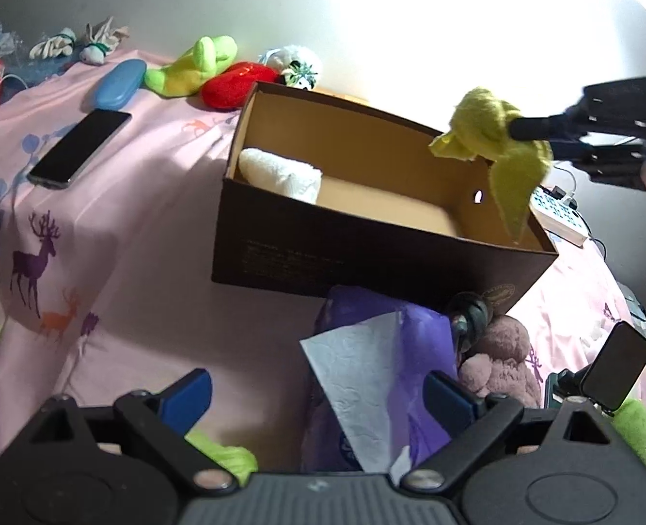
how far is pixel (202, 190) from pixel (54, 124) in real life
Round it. As the crow flies, pixel (54, 124) to pixel (202, 190) is 0.31 meters.
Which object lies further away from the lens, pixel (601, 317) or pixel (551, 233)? Depth comparison of pixel (601, 317) and pixel (551, 233): the farther is pixel (551, 233).
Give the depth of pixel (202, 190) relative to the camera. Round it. Pixel (202, 190) is at a depth of 0.39 meters.
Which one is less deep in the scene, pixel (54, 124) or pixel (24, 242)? Measured from the camera, the closer of pixel (54, 124) and pixel (24, 242) is pixel (24, 242).
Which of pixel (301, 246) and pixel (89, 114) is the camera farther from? Of pixel (301, 246) and pixel (89, 114), the one sitting further away is pixel (89, 114).
